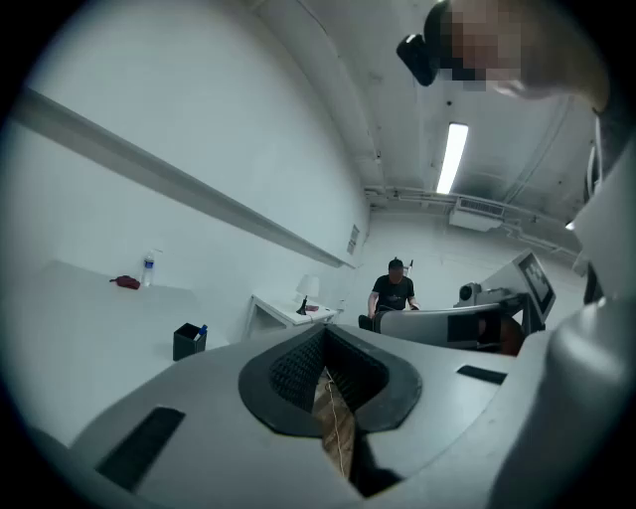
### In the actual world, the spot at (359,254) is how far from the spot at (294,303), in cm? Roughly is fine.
About 197 centimeters apart.

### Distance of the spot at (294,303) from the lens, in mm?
1452 millimeters from the camera.

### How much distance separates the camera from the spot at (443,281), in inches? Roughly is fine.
I'd estimate 95 inches.

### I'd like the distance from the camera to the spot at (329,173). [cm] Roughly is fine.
Close to 167 centimeters.

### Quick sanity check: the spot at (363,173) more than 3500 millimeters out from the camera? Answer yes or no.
No.

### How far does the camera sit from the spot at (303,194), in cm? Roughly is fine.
I'd estimate 138 centimeters.

